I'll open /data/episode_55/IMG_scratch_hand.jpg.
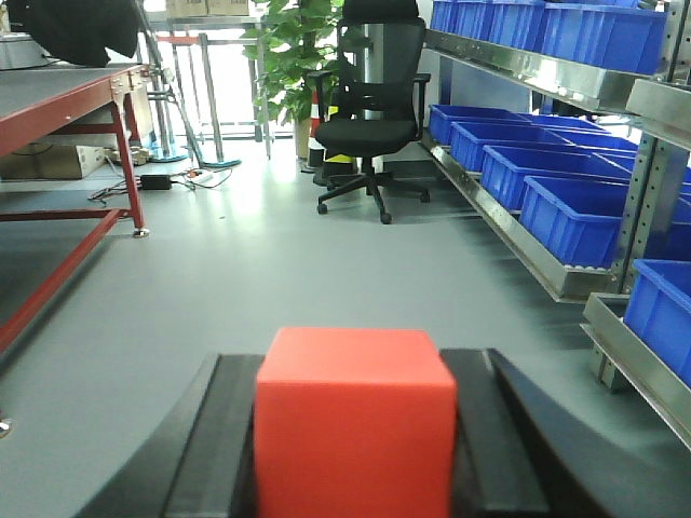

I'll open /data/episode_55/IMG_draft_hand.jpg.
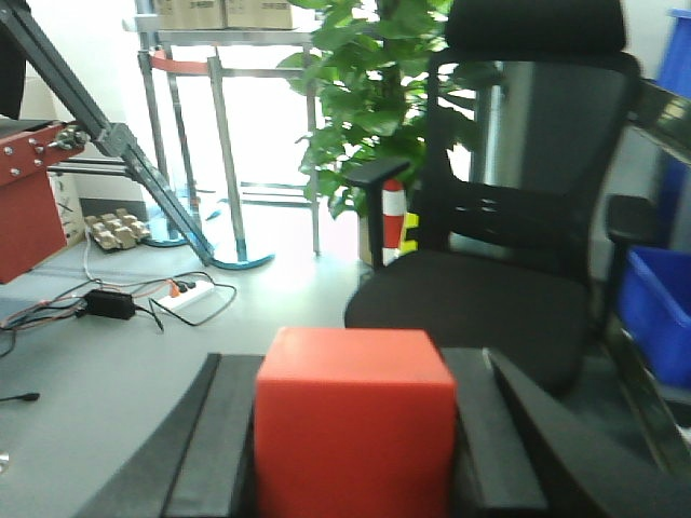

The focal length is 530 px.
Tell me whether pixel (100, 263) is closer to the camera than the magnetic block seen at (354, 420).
No.
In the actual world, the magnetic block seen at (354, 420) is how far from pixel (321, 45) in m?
About 1.75 m.
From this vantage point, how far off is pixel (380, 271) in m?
About 1.27 m.
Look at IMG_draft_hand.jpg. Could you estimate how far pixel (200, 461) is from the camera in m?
About 0.08 m.
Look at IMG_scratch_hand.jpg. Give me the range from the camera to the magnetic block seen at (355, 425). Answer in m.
About 0.08 m.
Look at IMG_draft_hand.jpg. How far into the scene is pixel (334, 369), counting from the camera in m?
About 0.08 m.
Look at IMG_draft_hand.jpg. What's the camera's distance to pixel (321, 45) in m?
About 1.71 m.
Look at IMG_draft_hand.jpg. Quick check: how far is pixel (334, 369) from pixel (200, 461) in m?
About 0.02 m.
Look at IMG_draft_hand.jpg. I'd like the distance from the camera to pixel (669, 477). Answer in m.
About 0.07 m.
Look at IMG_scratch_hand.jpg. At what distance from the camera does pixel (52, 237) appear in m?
About 2.62 m.
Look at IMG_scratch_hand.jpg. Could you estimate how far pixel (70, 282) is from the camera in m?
About 2.23 m.
